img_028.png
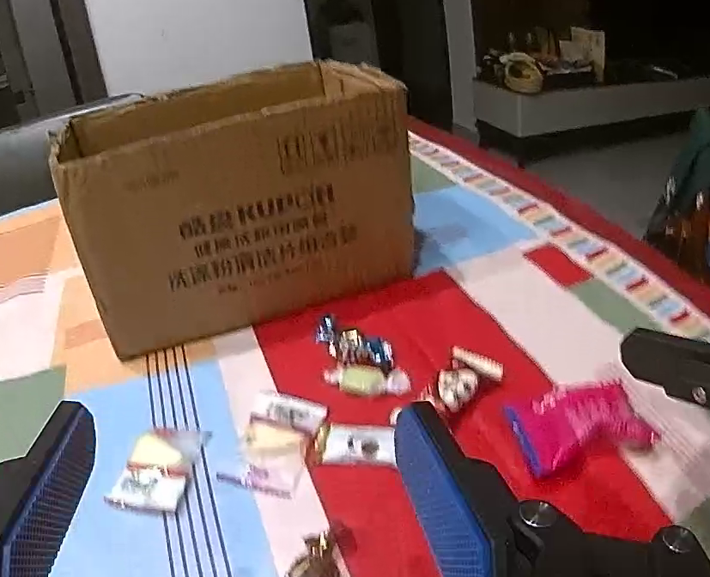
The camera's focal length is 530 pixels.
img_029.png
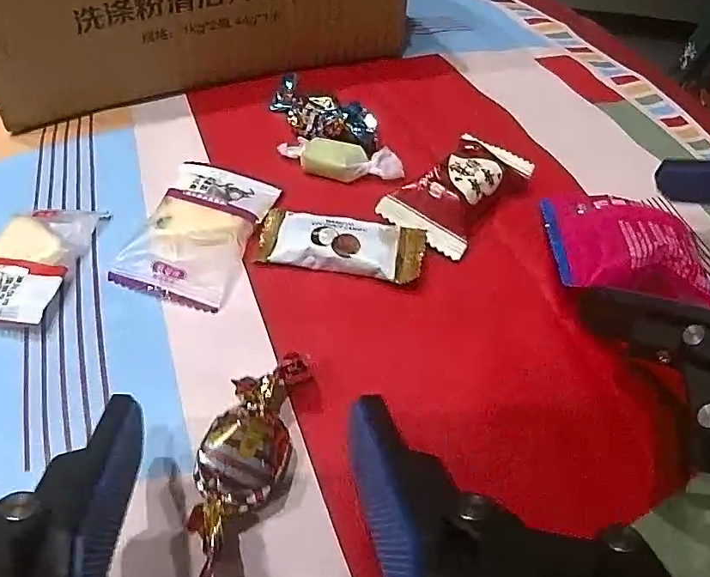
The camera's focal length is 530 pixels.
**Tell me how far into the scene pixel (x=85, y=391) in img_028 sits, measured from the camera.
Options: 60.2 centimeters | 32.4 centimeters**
32.4 centimeters

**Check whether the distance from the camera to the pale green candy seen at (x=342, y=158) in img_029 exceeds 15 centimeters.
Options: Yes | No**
Yes

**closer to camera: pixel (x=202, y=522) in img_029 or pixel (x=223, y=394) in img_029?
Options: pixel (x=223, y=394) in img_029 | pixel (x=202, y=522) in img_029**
pixel (x=202, y=522) in img_029

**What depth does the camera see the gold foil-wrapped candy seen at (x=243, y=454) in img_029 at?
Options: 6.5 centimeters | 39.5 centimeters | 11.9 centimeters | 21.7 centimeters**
11.9 centimeters

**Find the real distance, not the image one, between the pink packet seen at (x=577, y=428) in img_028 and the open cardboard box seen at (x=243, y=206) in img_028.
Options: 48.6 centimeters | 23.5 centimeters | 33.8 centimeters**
23.5 centimeters

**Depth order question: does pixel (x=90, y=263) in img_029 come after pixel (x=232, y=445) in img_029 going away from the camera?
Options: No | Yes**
Yes

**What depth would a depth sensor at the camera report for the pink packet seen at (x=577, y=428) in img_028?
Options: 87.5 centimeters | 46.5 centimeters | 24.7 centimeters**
24.7 centimeters

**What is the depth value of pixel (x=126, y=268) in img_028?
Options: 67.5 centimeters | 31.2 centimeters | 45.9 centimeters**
31.2 centimeters

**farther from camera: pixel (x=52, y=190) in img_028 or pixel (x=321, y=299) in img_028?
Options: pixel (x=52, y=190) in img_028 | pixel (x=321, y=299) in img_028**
pixel (x=52, y=190) in img_028

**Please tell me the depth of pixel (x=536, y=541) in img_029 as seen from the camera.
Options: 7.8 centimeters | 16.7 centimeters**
7.8 centimeters

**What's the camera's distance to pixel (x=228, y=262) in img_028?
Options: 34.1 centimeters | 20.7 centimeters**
34.1 centimeters

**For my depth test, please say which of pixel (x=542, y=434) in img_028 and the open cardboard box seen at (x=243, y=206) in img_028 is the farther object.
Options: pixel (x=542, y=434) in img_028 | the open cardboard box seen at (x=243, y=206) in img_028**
the open cardboard box seen at (x=243, y=206) in img_028

